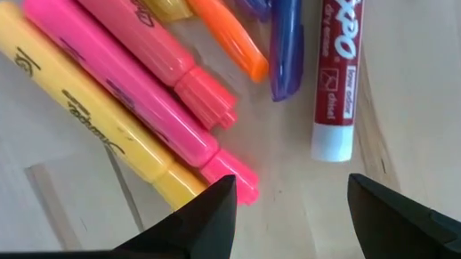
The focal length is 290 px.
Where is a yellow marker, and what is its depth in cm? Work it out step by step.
Position in the image: (14, 35)
Endpoints: (76, 117), (103, 90)
Apparent span = sqrt((103 - 76)^2 + (117 - 90)^2) = 38 px
Physical span: about 1.6 cm
Distance = focal length * physical span / apparent span = 290 * 1.6 / 38 = 12.2 cm
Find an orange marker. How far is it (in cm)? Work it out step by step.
Position in the image: (206, 1)
Endpoints: (213, 35), (235, 18)
Apparent span = sqrt((235 - 213)^2 + (35 - 18)^2) = 28 px
Physical span: about 1.2 cm
Distance = focal length * physical span / apparent span = 290 * 1.2 / 28 = 12.4 cm
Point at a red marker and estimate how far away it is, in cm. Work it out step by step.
Position in the image: (338, 14)
Endpoints: (318, 70), (357, 72)
Apparent span = sqrt((357 - 318)^2 + (72 - 70)^2) = 39 px
Physical span: about 1.6 cm
Distance = focal length * physical span / apparent span = 290 * 1.6 / 39 = 11.9 cm
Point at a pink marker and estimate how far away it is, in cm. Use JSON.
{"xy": [53, 10], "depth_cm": 11.1}
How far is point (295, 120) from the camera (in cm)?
13.7
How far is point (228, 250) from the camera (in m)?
0.089
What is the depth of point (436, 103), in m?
0.136
